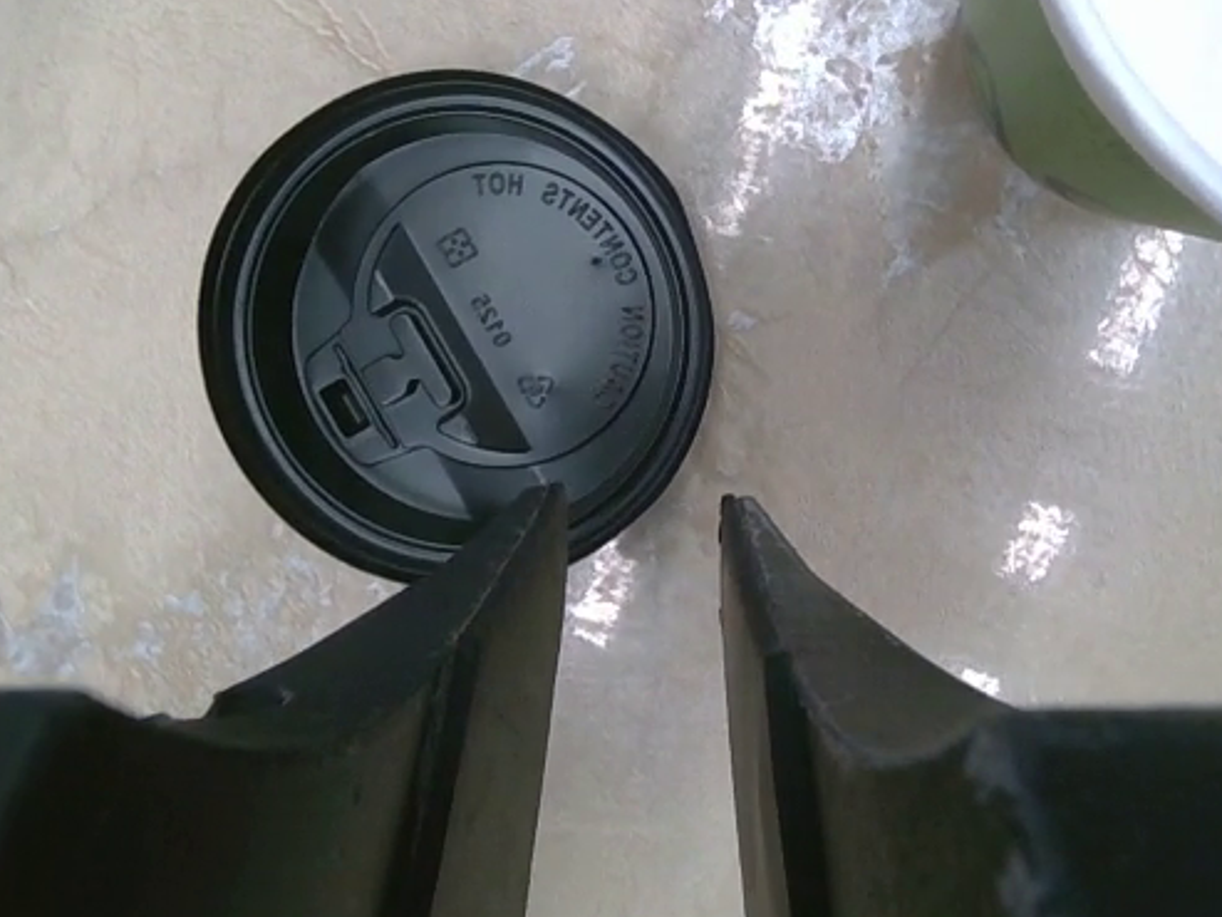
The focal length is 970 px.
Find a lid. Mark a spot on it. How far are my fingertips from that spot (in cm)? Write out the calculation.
Where the fingertips would meet: pixel (641, 522), depth ≈ 14.8 cm
Lid: pixel (457, 311), depth ≈ 18.5 cm
Ahead = object depth - fingertip depth = 18.5 - 14.8 = 3.7 cm
Right of the fingertips ≈ -3.7 cm
Down from the fingertips ≈ -3.4 cm
Distance = √(ahead² + right² + down²) = √(3.7² + (-3.7)² + (-3.4)²) = 6.2 cm
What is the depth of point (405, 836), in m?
0.063
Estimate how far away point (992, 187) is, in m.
0.178
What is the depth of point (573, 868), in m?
0.204
